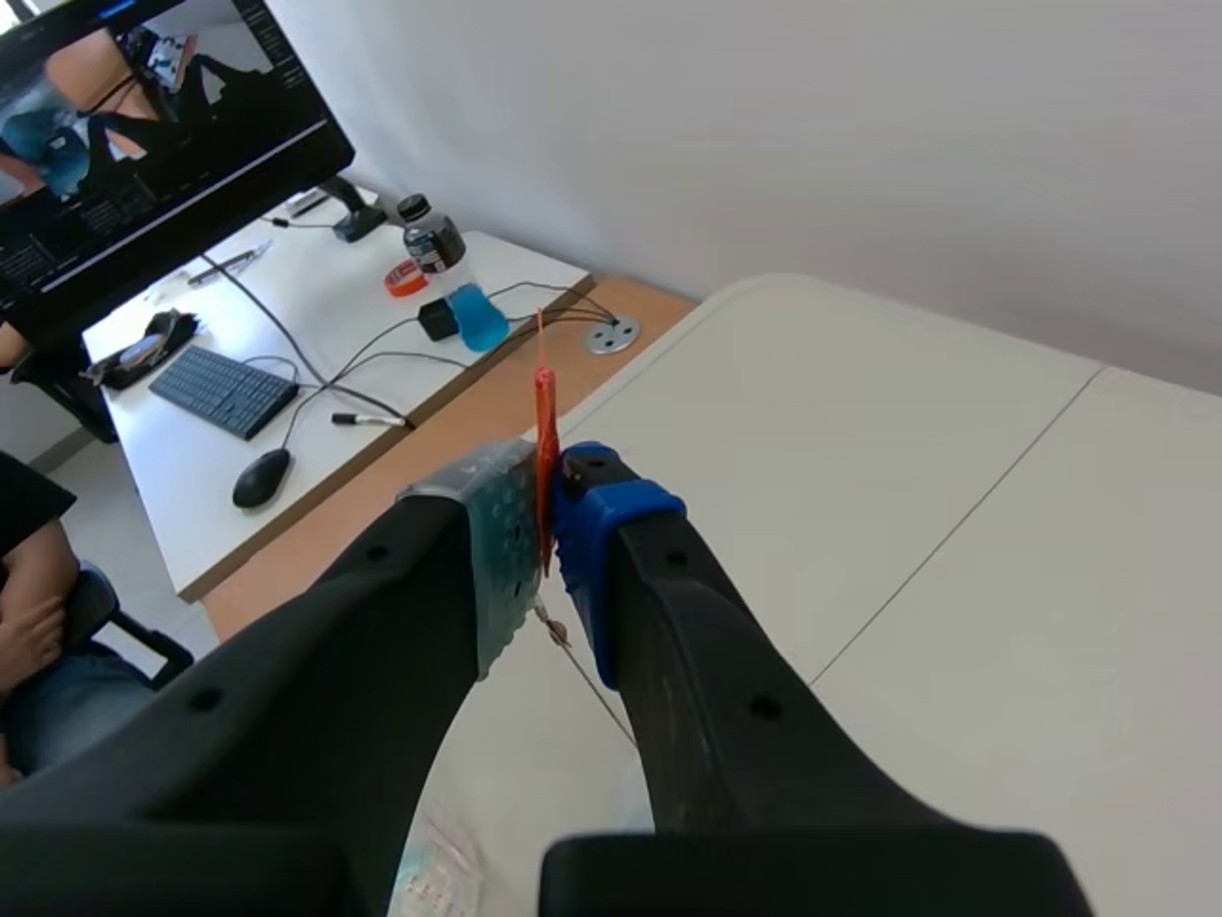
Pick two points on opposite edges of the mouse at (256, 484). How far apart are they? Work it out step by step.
True span ≈ 9.7 cm
Endpoints: (236, 505), (288, 453)
Apparent span = √((288 - 236)² + (505 - 453)²) = 74 px
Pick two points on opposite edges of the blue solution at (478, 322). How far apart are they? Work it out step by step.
True span ≈ 9.3 cm
Endpoints: (453, 292), (497, 345)
Apparent span = √((497 - 453)² + (345 - 292)²) = 69 px
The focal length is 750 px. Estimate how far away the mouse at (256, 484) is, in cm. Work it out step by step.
Depth = focal length × true span / apparent span = 750 × 9.7 / 74 = 98.3 cm
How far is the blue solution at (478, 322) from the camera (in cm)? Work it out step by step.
Depth = focal length × true span / apparent span = 750 × 9.3 / 69 = 101.1 cm
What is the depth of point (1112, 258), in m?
0.51
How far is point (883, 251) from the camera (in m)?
0.67
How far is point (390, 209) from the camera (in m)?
1.67
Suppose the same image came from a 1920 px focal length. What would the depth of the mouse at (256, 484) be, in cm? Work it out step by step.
Depth = focal length × true span / apparent span = 1920 × 9.7 / 74 = 251.7 cm
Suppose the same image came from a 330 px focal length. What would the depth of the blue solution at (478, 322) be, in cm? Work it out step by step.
Depth = focal length × true span / apparent span = 330 × 9.3 / 69 = 44.5 cm
